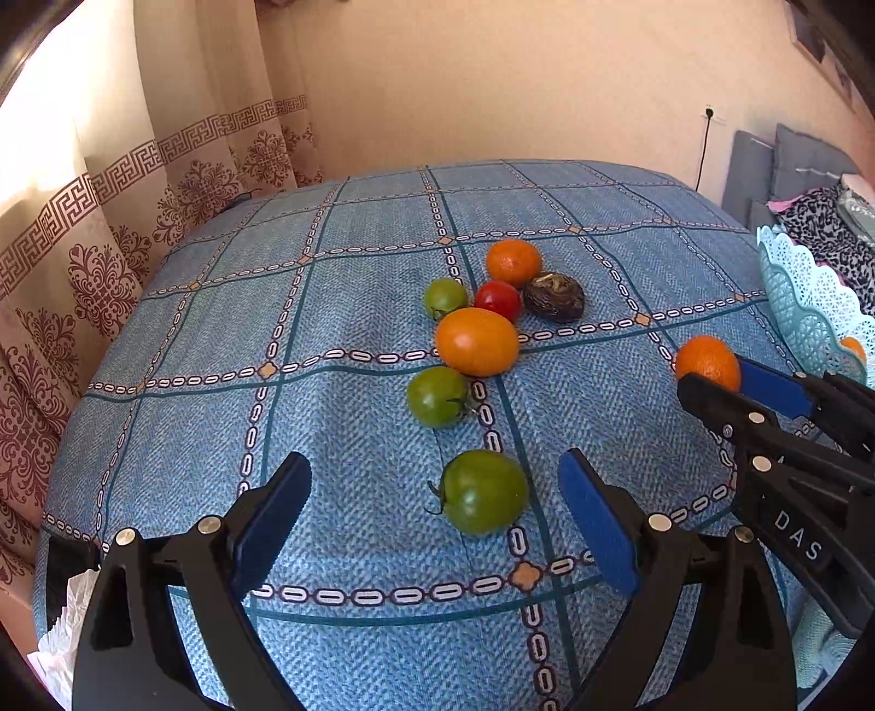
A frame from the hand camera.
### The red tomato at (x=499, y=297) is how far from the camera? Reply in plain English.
The red tomato at (x=499, y=297) sits about 19.6cm away.

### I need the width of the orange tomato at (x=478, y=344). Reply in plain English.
About 4.3cm.

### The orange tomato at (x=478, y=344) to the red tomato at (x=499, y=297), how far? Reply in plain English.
Close to 4.6cm.

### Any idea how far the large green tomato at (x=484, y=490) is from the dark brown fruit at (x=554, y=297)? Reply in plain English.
~13.0cm

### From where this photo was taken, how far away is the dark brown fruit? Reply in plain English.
Estimated at 19.5cm.

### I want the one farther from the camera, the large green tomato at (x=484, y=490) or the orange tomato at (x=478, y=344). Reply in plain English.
The orange tomato is farther.

